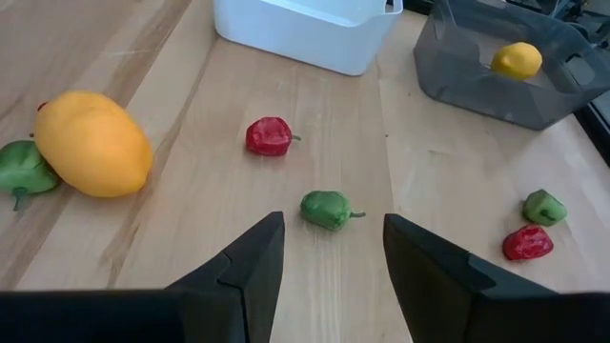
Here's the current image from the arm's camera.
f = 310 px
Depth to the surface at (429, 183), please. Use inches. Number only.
11.5
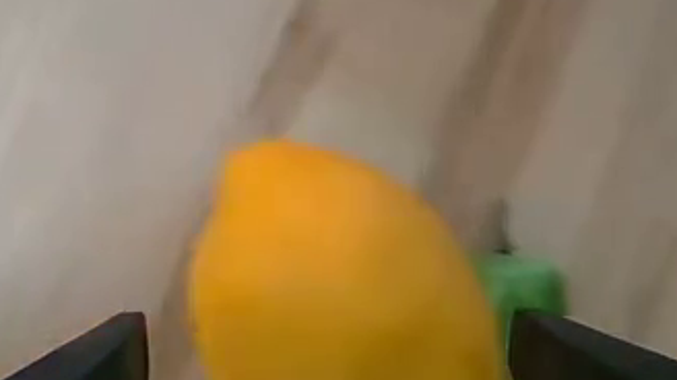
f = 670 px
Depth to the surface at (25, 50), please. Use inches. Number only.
5.9
